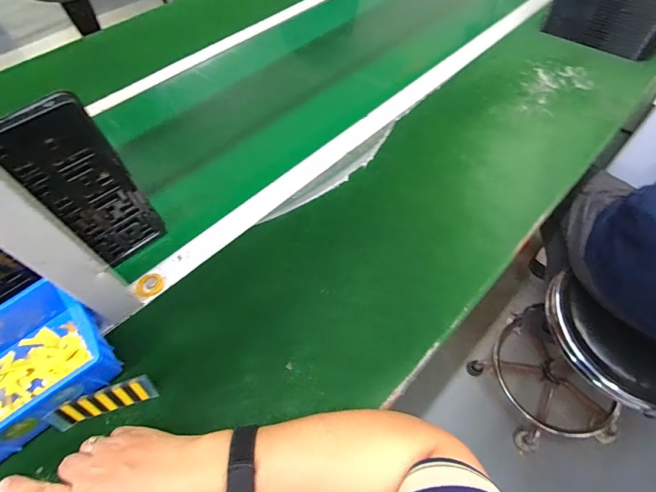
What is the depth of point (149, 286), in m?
0.461
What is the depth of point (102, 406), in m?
0.368
